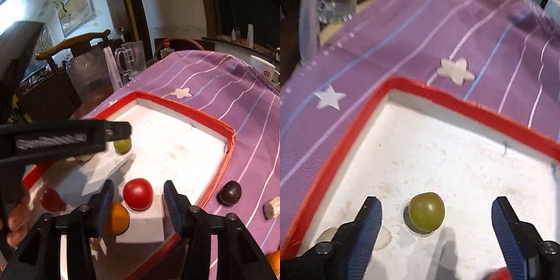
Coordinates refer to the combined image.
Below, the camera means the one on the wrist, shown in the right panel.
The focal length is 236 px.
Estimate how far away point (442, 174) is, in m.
0.193
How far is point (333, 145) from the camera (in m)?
0.180
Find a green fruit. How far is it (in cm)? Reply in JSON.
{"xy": [426, 212], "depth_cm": 15.2}
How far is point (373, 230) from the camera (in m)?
0.102
